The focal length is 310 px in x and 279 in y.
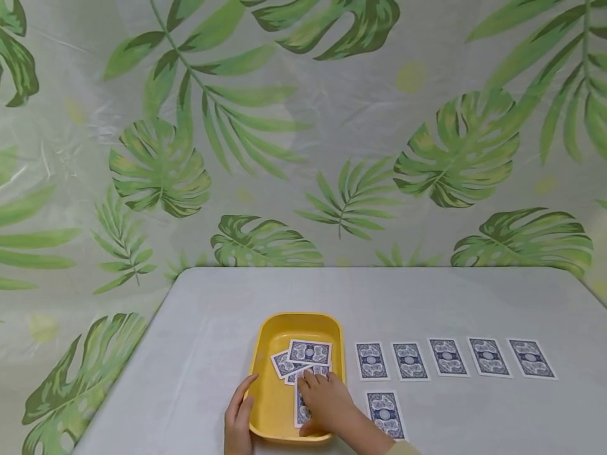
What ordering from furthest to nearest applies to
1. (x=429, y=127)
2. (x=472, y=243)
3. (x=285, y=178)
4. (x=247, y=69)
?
(x=472, y=243) → (x=285, y=178) → (x=429, y=127) → (x=247, y=69)

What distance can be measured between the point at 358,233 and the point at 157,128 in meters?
0.51

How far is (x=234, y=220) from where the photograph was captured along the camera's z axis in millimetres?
762

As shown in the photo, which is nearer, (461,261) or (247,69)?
(247,69)

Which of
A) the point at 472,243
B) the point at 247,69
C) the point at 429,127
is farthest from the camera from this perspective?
the point at 472,243

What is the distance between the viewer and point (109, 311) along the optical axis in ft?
1.77

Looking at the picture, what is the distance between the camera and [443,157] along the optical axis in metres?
0.63

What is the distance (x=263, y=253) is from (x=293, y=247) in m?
0.08

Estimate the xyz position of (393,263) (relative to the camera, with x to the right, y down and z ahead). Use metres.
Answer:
(0.236, 0.104, 0.815)

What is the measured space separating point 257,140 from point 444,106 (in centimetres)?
35.0

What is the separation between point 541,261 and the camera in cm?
78.1

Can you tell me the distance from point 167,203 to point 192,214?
66 mm

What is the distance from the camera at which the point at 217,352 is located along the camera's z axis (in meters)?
0.62

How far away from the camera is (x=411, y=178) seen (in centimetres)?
64.9

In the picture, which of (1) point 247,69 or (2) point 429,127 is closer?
(1) point 247,69

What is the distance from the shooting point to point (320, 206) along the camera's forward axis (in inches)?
27.40

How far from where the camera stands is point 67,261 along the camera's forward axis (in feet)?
1.45

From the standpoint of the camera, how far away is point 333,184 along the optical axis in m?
0.66

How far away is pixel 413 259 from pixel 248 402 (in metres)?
0.54

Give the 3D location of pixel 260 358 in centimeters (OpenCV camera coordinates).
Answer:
(-8.5, 28.9, 60.2)

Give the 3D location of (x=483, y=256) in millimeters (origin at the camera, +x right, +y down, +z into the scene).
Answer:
(443, 80, 779)

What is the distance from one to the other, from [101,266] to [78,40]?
1.384 ft

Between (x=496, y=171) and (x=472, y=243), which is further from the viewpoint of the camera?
(x=472, y=243)
